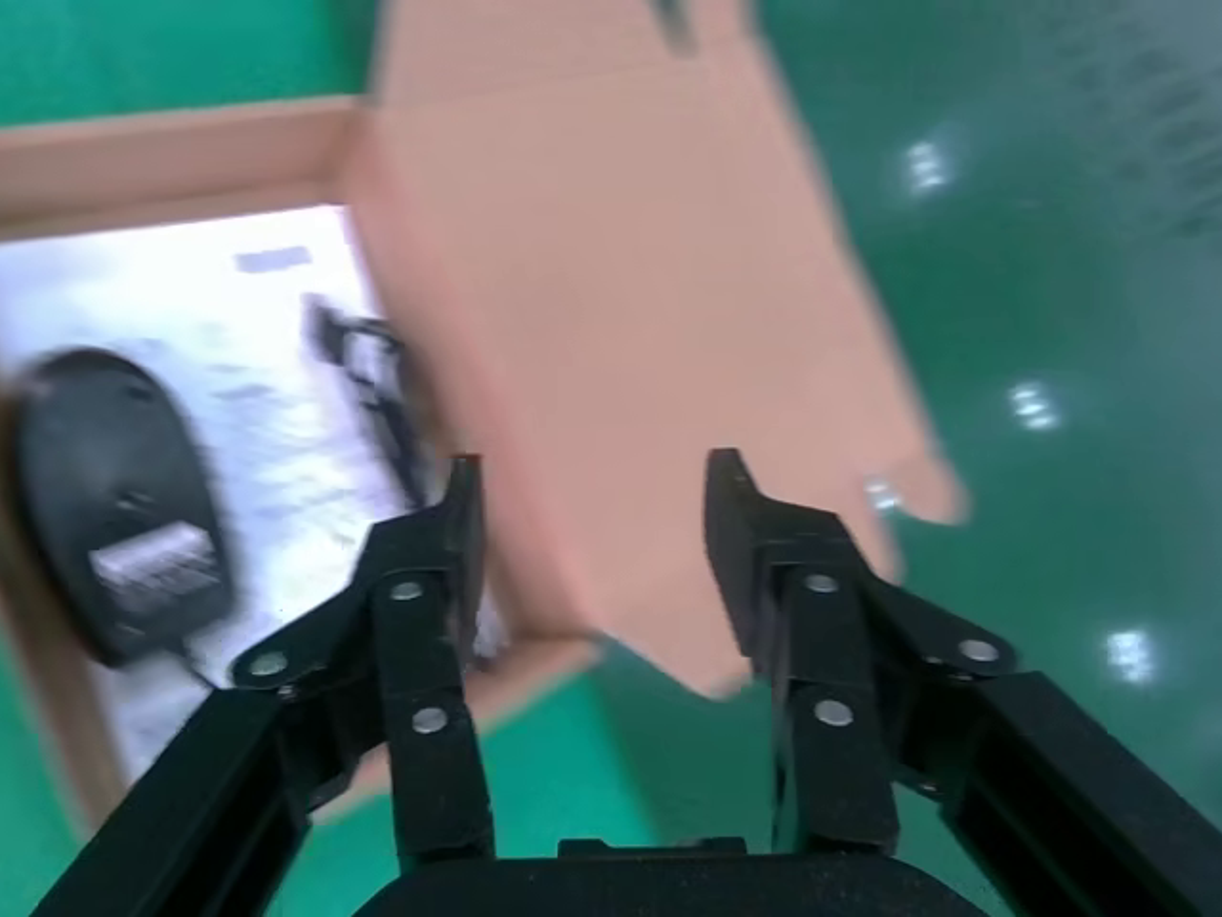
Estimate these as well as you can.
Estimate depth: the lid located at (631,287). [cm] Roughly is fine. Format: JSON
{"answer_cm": 37}
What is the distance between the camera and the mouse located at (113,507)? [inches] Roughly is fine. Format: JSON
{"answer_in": 11}
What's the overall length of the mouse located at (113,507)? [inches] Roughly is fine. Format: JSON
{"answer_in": 4}
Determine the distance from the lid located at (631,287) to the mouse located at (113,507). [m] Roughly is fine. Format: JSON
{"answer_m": 0.22}
